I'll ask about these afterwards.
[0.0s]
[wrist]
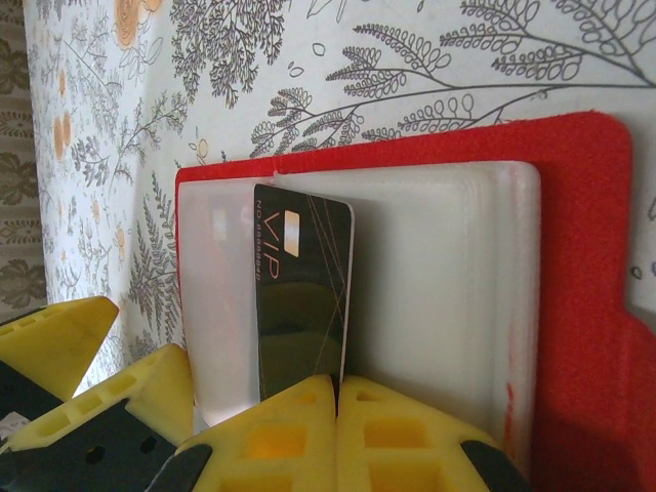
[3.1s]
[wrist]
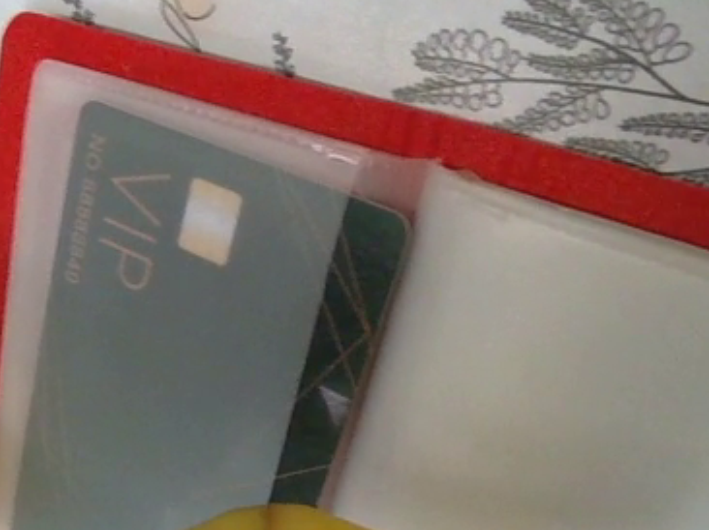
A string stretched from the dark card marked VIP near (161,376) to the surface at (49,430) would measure 0.030m.
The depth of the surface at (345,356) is 0.104m.
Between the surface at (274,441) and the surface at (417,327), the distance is 0.029m.
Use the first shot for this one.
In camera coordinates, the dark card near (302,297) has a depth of 0.097m.
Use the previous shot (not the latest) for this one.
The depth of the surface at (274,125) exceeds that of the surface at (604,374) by 0.061m.
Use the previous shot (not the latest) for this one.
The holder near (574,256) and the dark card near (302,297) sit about 0.058m from each other.
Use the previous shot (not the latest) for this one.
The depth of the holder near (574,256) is 0.063m.
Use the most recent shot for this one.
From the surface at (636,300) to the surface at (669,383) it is 0.010m.
